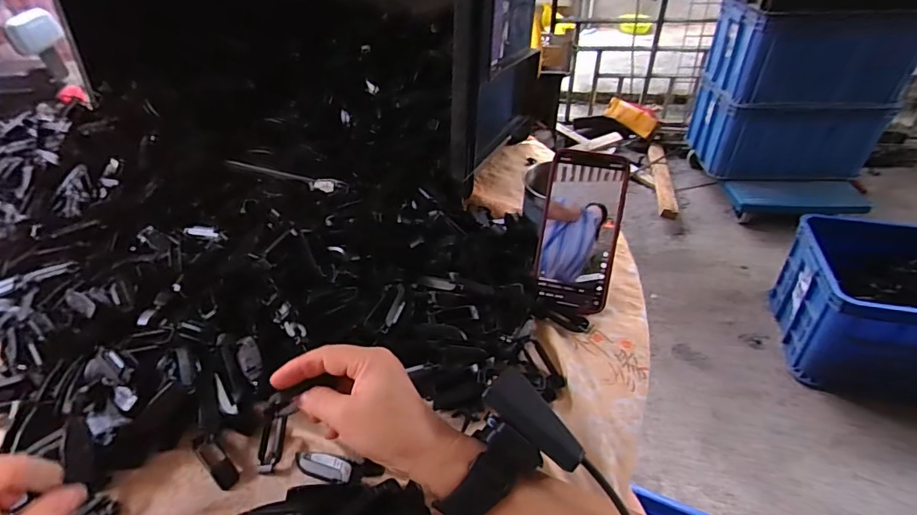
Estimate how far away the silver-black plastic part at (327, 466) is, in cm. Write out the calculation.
Edge pixels: (295, 459), (352, 474)
True size across the line of sight ≈ 4.4 cm
Size in the image = √((352 − 295)² + (474 − 459)²) = 59 px
Focal length ≈ 490 px
Depth = focal length × true size ÷ size in the image = 490 × 4.4 ÷ 59 = 36.5 cm
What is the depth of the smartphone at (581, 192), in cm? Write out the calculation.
Edge pixels: (589, 151), (566, 307)
True size across the line of sight ≈ 16.1 cm
Size in the image = √((589 − 566)² + (307 − 151)²) = 158 px
Depth = focal length × true size ÷ size in the image = 490 × 16.1 ÷ 158 = 49.9 cm
